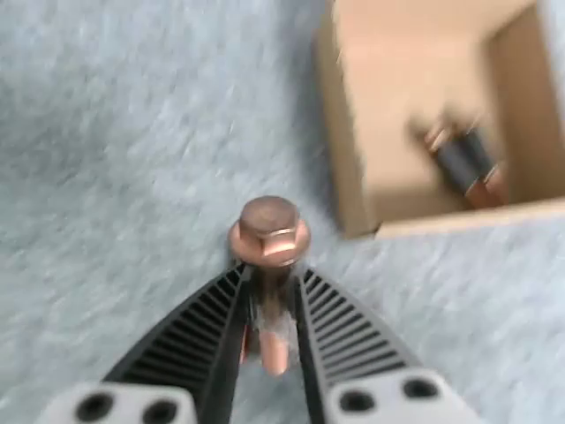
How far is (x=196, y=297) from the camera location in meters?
0.110

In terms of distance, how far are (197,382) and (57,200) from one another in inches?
7.85

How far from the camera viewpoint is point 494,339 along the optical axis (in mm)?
282

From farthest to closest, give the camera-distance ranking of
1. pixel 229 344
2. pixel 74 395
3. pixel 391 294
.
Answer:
1. pixel 391 294
2. pixel 229 344
3. pixel 74 395

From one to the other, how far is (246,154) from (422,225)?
0.399 feet

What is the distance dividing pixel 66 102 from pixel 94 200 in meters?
0.065

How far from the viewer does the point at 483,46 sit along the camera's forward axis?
31.8cm

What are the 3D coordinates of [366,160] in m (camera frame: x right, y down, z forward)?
(0.060, -0.037, 0.286)

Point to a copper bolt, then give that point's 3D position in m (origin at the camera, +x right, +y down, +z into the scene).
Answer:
[269, 231], at (-0.003, 0.005, 0.099)

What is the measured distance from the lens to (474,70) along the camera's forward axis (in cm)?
31.6

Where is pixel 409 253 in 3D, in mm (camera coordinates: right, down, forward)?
(88, 29, 281)

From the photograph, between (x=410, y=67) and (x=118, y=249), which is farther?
(x=410, y=67)

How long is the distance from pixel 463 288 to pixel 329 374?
23.6 cm

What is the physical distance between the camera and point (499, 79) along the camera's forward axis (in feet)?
1.036

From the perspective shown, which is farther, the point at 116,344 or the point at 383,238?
the point at 383,238

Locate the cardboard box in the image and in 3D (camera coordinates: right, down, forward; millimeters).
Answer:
(349, 177), at (41, -22, 246)

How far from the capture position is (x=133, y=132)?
257 millimetres

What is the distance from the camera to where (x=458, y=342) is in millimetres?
276

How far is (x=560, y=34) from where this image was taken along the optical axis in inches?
13.50
